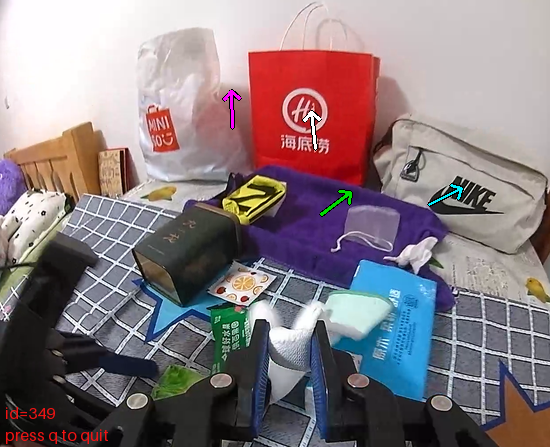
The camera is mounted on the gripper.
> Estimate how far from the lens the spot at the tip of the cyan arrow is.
about 380 millimeters
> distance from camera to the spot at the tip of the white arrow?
about 466 millimeters
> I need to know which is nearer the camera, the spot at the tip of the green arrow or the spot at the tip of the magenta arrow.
the spot at the tip of the green arrow
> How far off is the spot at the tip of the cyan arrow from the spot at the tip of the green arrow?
about 200 millimeters
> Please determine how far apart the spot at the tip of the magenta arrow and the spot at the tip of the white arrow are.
about 270 millimeters
